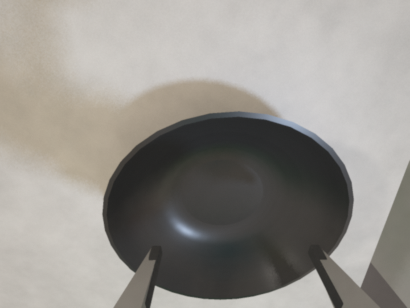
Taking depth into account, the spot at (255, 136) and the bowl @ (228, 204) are 79 mm apart.
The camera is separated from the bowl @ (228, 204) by 193 mm.
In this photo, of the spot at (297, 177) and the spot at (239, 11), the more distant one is the spot at (297, 177).
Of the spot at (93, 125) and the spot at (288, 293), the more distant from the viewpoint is the spot at (288, 293).
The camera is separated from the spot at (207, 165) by 173 mm.
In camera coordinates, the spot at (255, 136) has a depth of 145 mm.
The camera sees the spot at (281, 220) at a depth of 191 mm.
